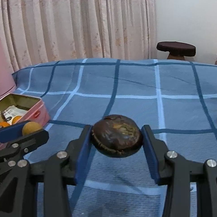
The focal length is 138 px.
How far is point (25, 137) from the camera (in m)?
0.113
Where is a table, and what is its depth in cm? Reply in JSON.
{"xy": [165, 84], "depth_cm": 31.9}
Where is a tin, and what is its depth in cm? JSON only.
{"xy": [34, 113], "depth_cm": 22.2}
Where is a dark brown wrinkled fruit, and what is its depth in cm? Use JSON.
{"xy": [117, 138], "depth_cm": 9.8}
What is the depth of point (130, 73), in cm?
35.1
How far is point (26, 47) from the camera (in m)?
0.884
